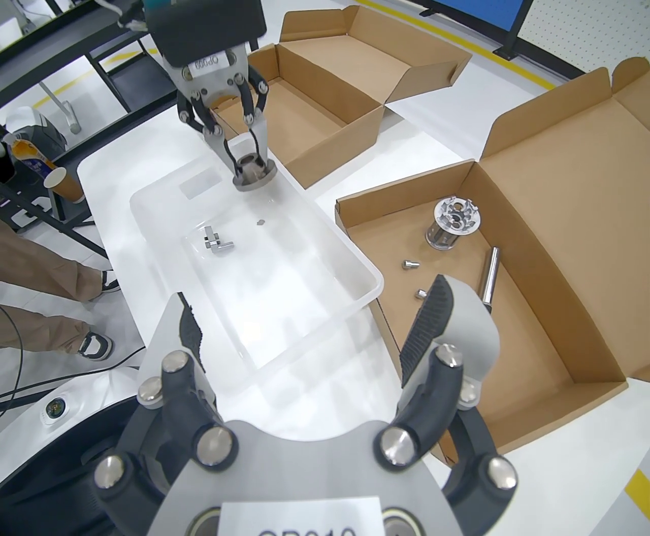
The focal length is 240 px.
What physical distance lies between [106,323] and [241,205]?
98.7 centimetres

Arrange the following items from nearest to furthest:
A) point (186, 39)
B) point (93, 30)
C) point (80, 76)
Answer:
point (186, 39)
point (93, 30)
point (80, 76)

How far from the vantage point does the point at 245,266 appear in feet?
1.23

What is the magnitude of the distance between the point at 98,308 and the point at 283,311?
1.11m

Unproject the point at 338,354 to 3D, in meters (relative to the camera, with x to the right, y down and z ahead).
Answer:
(0.021, 0.106, 0.318)

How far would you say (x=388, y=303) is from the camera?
1.097 feet

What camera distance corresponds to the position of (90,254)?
1106 millimetres

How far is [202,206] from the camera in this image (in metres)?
0.39

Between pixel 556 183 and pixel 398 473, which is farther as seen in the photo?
pixel 556 183

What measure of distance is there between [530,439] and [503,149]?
0.33 metres

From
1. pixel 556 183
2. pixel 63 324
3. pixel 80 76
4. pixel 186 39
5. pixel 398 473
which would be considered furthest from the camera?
pixel 80 76

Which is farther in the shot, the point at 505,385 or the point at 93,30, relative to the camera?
the point at 93,30

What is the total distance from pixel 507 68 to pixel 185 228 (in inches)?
67.54

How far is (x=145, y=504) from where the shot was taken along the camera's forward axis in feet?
0.19

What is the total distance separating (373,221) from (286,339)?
0.710 ft

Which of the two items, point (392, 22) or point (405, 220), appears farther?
point (392, 22)

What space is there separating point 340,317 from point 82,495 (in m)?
0.77

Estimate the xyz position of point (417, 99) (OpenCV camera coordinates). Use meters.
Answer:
(0.451, -0.819, 1.125)

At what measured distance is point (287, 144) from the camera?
0.46 meters

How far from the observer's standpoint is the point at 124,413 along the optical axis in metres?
0.59

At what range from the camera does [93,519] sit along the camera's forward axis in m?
0.49

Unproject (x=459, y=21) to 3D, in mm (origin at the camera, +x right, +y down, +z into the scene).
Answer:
(794, -1463, 1279)

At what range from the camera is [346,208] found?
1.115ft
